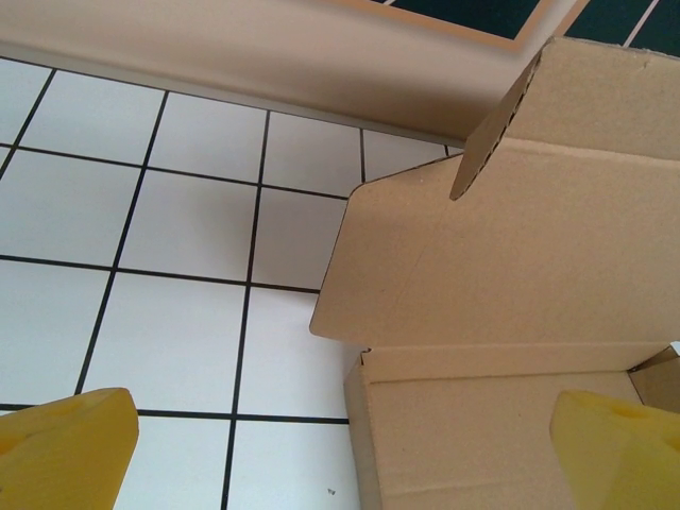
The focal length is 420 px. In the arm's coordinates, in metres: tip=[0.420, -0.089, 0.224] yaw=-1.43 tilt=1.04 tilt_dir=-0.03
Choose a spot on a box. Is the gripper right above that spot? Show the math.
Box: pixel (504, 275)
Where the gripper would land: (251, 480)
Gap right in the picture: about 0.116 m
Gap up in the picture: about 0.095 m
Picture right, in the arm's axes = (cos(yaw), sin(yaw)) = (cos(-1.43), sin(-1.43)) = (0.140, -0.990)
Picture up, in the arm's axes = (-sin(yaw), cos(yaw)) = (0.990, 0.140)
Move = gap right * picture right + gap up * picture up = 0.116 * (0.140, -0.990) + 0.095 * (0.990, 0.140) = (0.110, -0.102) m
Target = tip + move = (0.420, -0.089) + (0.110, -0.102) = (0.530, -0.191) m
Distance to move = sqrt(0.110^2 + (-0.102)^2) = 0.150 m
Lined up (within 0.02 m)? 0.150 >= 0.02, so no
